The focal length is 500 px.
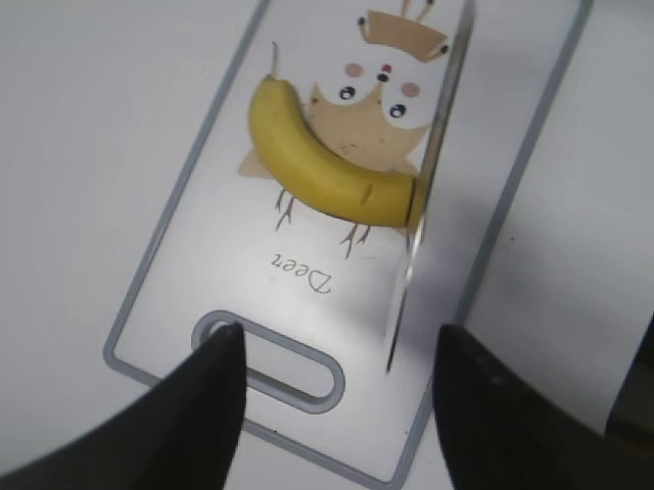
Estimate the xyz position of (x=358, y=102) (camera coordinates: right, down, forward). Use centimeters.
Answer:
(1.9, -8.9, 34.9)

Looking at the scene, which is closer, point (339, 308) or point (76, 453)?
point (76, 453)

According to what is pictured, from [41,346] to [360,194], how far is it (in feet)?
0.841

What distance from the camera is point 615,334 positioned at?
1.075 feet

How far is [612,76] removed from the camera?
1.124 feet

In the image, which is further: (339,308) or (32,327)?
(32,327)

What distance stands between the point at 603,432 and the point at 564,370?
0.044m

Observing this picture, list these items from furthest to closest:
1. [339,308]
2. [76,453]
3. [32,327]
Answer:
[32,327] → [339,308] → [76,453]

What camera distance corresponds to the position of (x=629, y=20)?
1.130 ft

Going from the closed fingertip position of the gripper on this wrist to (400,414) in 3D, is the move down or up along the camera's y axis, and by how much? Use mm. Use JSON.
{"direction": "down", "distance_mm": 90}

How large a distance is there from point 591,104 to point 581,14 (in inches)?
2.50

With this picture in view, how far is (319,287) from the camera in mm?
344

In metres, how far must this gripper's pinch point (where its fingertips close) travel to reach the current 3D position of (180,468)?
0.050

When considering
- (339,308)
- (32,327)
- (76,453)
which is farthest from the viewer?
(32,327)

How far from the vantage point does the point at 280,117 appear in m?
0.329

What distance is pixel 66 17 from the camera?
15.29 inches

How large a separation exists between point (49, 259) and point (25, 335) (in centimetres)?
5.7

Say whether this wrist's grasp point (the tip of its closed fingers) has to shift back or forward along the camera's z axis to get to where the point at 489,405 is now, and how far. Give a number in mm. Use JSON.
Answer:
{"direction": "back", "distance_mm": 37}

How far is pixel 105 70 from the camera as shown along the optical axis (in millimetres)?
380

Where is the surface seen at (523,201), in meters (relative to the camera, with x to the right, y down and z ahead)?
(0.131, -0.019, 0.341)

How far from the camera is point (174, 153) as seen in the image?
368mm

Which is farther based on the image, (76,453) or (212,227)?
(212,227)

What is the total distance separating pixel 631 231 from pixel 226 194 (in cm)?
27.4

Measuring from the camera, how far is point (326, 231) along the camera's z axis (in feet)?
1.136

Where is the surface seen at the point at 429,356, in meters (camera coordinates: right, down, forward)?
(0.066, 0.084, 0.333)

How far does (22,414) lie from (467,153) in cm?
36.5

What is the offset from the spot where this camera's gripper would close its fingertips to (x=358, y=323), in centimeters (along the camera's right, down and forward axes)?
(1.7, 3.1, 21.9)
